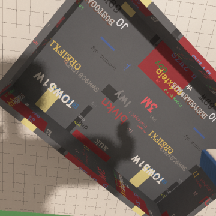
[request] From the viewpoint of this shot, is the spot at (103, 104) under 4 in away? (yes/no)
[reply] no
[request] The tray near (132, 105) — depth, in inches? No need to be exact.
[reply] 9 in.
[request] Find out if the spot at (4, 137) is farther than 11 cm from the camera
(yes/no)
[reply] yes
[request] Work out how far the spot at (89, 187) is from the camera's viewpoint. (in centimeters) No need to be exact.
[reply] The camera is 27 cm from the spot at (89, 187).
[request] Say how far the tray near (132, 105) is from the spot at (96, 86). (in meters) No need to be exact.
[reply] That's roughly 0.04 m.
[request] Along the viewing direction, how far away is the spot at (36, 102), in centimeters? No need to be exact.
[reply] Looks like 23 cm.
